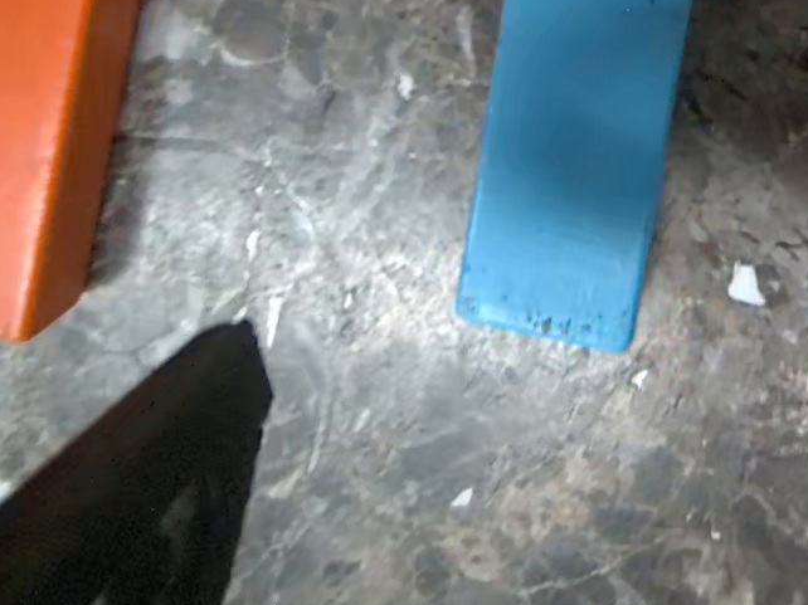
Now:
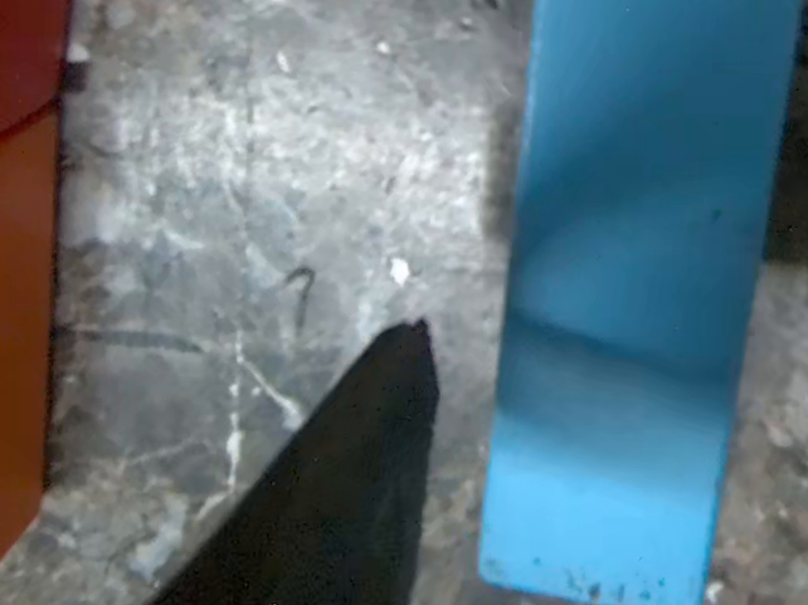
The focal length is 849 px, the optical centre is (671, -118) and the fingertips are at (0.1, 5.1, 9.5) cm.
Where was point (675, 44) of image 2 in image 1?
out of view
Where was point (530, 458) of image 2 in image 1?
[505, 199]
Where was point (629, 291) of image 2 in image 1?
[583, 65]
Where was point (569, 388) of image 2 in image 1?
[536, 141]
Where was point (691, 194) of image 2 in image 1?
out of view
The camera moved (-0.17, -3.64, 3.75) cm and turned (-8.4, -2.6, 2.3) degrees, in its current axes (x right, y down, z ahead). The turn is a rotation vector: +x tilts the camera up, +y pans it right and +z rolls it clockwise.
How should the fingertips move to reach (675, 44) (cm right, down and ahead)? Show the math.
Same point in image 1: out of view, so can't triangulate
Depth by eye ≈ 9.0 cm
Right of the camera = (x − centre x) × depth ÷ focal length = (675 − 671) × 9.0 ÷ 849 = 0.0 cm
Down from the camera = (y − centre y) × depth ÷ focal length = (44 − (-118)) × 9.0 ÷ 849 = 1.7 cm
Offset = (right, down, depth) − fingertips = (0.0, 1.7, 9.0) − (0.1, 5.1, 9.5) = (-0.1, -3.4, -0.5) cm
Between the fingers? no
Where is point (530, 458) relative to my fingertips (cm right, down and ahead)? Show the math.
Same point in image 1: (505, 199)
Lens distortion: small
Corrected for the turn = (505, 199) rotated by (8.4, 2.6, -2.3) degrees = (561, 67)
Parallax in y = 67 − 458 = -391 px
Pixels from centre = 67 − (-118) = 185 px
Depth = (focal length × move down − pixels from centre × move ahead) ÷ parallax = (849 × (-3.64) − 185 × 3.75) ÷ (-391) = (-3090.36 − 693.75) ÷ (-391) = -3784.11 ÷ (-391) = 9.7 cm
Right of the camera ≈ -1.6 cm
Down from the camera ≈ 6.1 cm
Offset = (right, down, depth) − fingertips = (-1.6, 6.1, 9.7) − (0.1, 5.1, 9.5) = (-1.7, 1.0, 0.2) cm
Between the fingers? maybe
